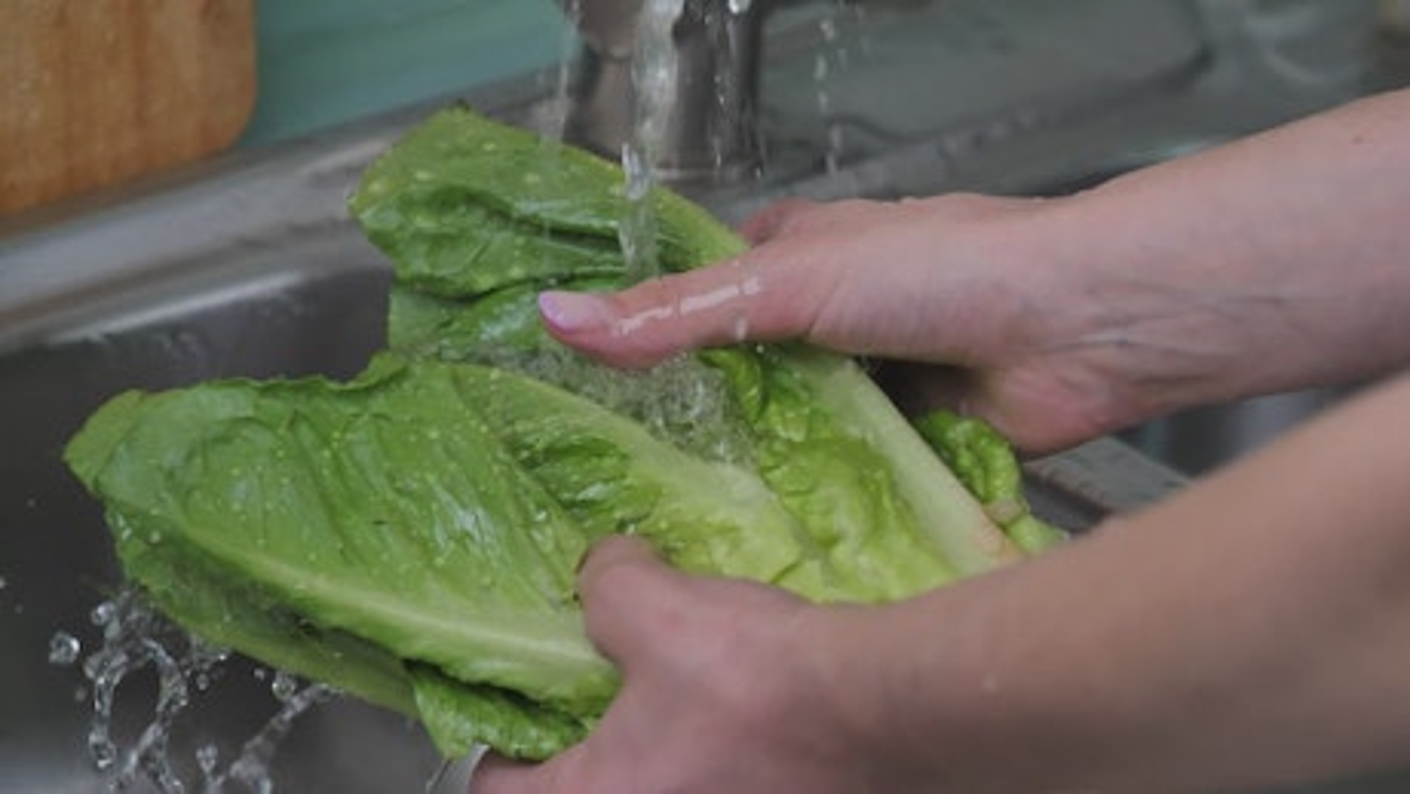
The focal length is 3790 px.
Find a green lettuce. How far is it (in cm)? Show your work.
Location: (516, 458)
Opposite edges: (93, 485), (994, 439)
Size in pixels = sqrt((994 - 93)^2 + (485 - 439)^2) = 902 px
True size ≈ 23.0 cm
Distance = focal length * true size / size in pixels = 3790 * 23.0 / 902 = 96.6 cm
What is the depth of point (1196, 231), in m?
1.01
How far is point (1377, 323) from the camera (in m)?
1.01
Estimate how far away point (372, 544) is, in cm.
94.7
